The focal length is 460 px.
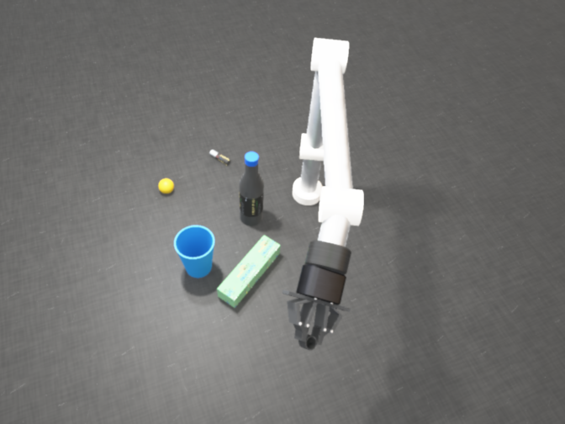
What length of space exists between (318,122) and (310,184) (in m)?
0.22

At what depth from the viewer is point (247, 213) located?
1155 mm

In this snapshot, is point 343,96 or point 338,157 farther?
point 343,96

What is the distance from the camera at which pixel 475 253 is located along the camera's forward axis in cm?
118.8

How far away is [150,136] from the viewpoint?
53.93 inches

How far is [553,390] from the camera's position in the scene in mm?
989

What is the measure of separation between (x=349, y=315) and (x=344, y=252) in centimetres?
37.6

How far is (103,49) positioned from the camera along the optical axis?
160.8 cm

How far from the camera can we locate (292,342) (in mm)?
1019

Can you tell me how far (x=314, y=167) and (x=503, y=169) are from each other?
625 millimetres

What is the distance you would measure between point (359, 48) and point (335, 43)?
87.9 cm

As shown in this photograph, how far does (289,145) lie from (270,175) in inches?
5.22

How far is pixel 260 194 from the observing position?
43.64 inches

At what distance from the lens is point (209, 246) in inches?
42.67

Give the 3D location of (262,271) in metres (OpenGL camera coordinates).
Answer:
(-0.047, -0.143, -1.104)

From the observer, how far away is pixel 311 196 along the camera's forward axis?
48.23 inches

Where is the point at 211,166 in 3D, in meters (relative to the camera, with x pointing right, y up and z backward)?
(-0.203, 0.131, -1.315)

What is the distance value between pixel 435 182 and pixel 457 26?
0.87 metres

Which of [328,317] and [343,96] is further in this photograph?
[343,96]

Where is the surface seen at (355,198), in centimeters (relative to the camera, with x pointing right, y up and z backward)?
(12.0, 2.3, -75.6)
